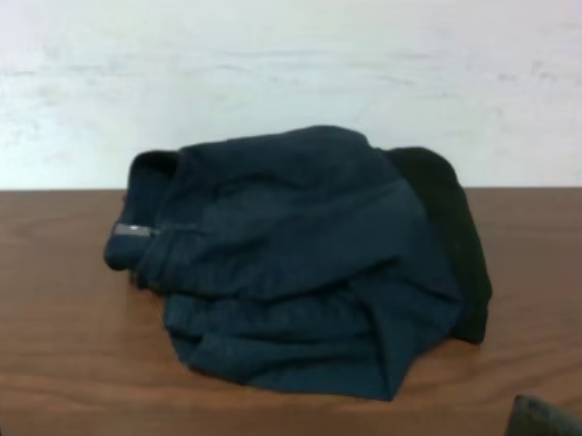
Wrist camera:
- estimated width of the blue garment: 257mm
